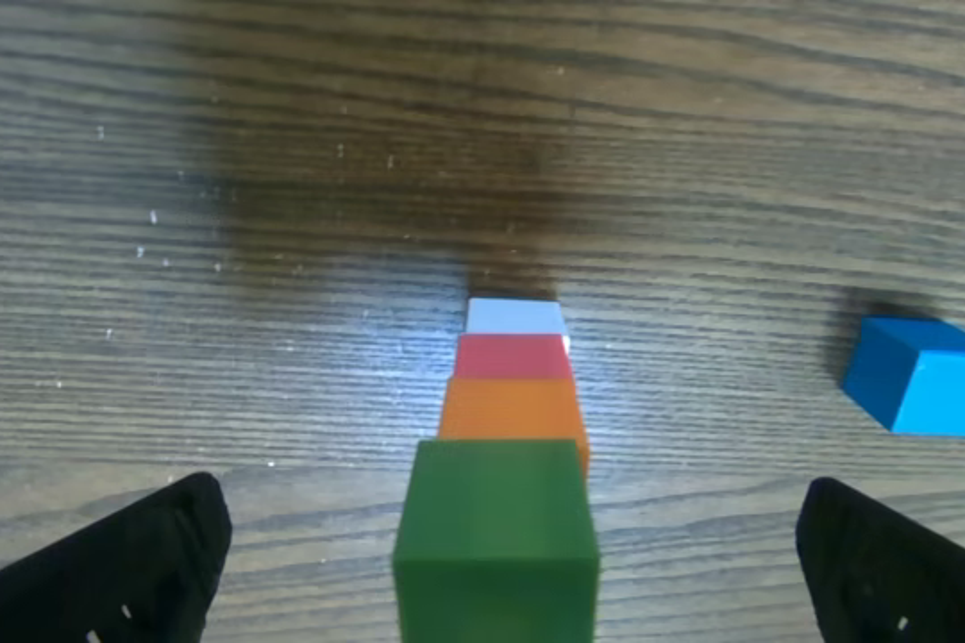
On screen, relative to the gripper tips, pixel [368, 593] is lower.
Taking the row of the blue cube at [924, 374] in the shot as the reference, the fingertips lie below it.
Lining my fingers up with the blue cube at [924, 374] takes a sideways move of 11 cm to the right.
